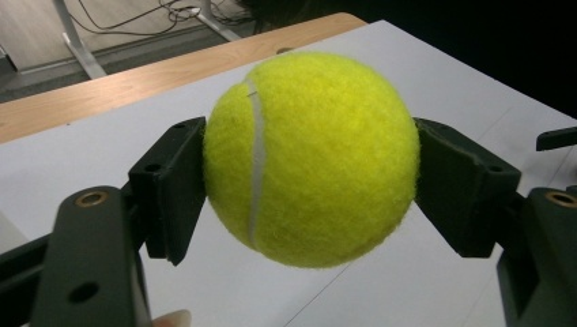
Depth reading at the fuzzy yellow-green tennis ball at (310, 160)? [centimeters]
Approx. 7.7 cm.

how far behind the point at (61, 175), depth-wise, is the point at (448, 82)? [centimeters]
Approx. 22.3 cm.

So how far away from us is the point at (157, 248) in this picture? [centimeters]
Approx. 8.0 cm.

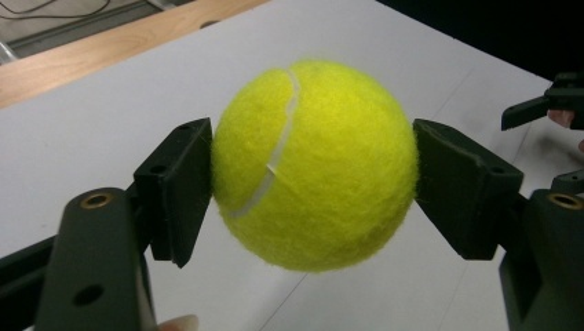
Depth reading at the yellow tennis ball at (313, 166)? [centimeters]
Approx. 8.0 cm.

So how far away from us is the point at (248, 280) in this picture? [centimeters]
Approx. 20.8 cm.

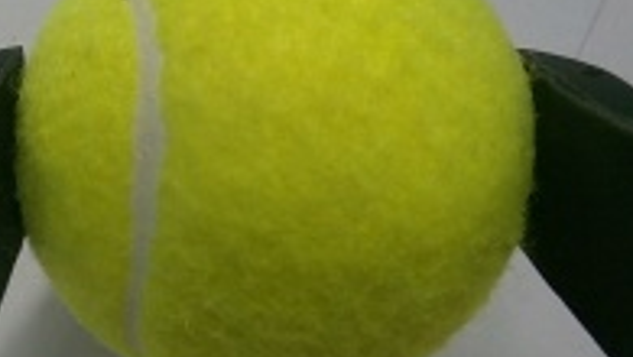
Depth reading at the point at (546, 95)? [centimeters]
Approx. 10.3 cm.

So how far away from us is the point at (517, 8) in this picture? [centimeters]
Approx. 20.2 cm.

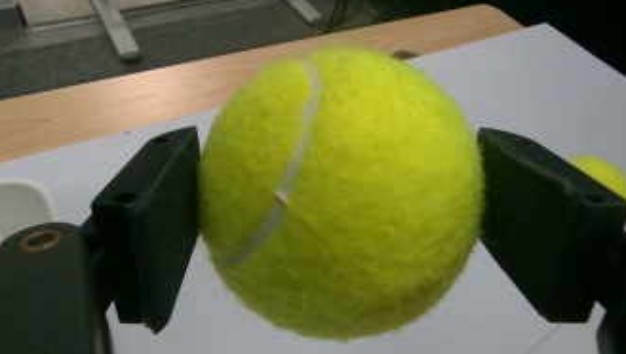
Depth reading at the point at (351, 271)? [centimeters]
Approx. 8.1 cm.

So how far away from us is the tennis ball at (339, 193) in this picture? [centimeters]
Approx. 7.9 cm.

